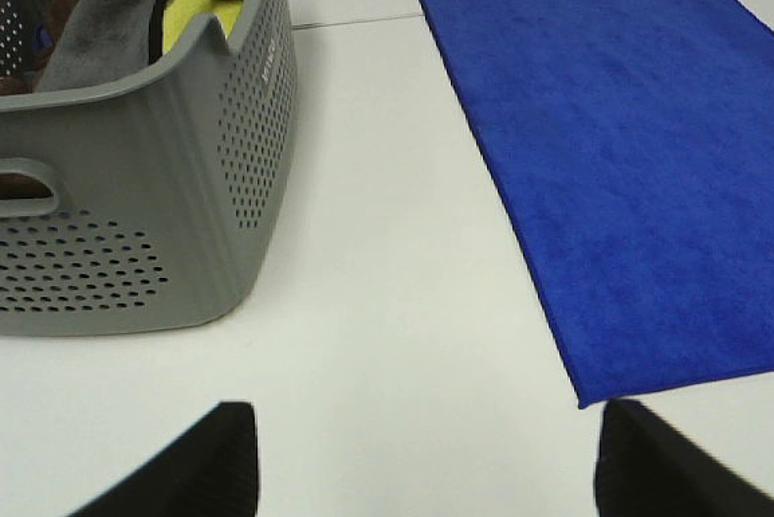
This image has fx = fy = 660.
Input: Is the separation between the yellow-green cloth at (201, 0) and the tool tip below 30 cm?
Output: No
